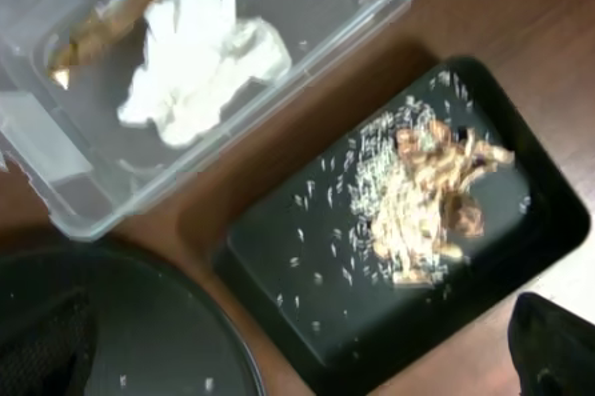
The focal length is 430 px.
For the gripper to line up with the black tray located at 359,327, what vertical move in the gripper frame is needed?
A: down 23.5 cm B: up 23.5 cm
A

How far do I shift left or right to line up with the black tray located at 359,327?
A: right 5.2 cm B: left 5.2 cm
A

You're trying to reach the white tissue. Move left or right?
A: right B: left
B

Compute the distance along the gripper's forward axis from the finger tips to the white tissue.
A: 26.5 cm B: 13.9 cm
A

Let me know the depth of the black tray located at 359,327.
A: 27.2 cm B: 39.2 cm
B

